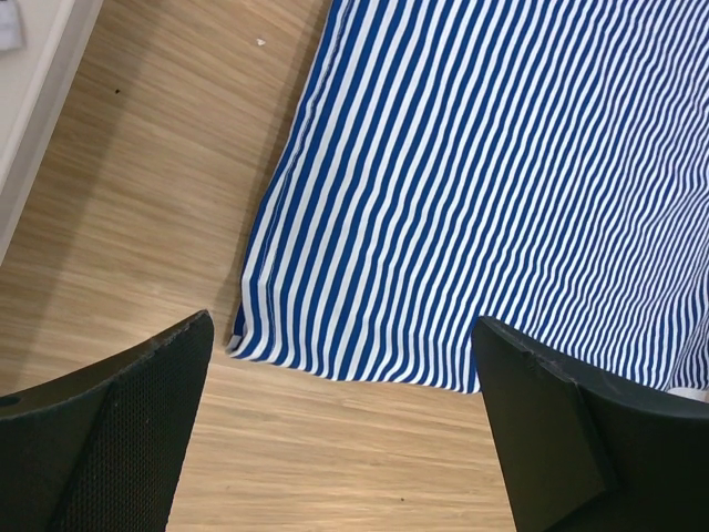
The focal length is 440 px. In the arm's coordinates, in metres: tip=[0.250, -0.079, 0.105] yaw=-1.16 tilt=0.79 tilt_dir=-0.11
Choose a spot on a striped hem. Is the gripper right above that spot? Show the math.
Striped hem: pixel (465, 200)
Spot straight below the gripper: (267, 270)
Offset right in the image ≈ 0.133 m
Offset up in the image ≈ 0.034 m
Image right, in the arm's axes = (cos(yaw), sin(yaw)) = (cos(-1.16), sin(-1.16)) = (0.399, -0.917)
Image up, in the arm's axes = (-sin(yaw), cos(yaw)) = (0.917, 0.399)
Move = offset right · image right + offset up · image up = 0.133 · (0.399, -0.917) + 0.034 · (0.917, 0.399) = (0.084, -0.108) m
Goal = tip + move = (0.250, -0.079) + (0.084, -0.108) = (0.334, -0.187) m
Distance to move = √(0.084² + (-0.108)²) = 0.137 m
Lined up (within 0.02 m)? 0.137 ≥ 0.02, so no
